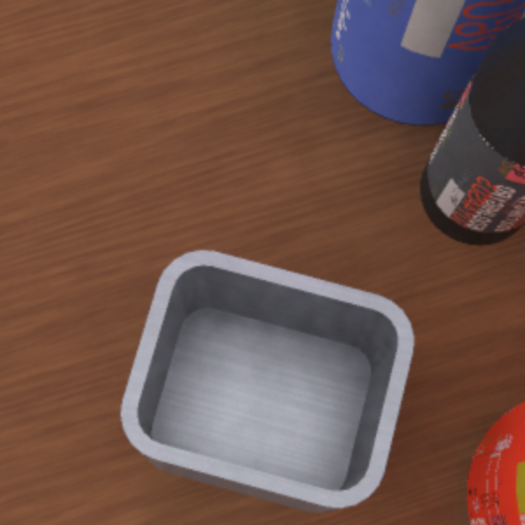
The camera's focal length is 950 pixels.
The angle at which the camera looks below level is 73°.
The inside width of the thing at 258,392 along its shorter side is 0.055 m.
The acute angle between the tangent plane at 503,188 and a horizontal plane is 90°.
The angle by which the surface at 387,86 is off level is 90°.
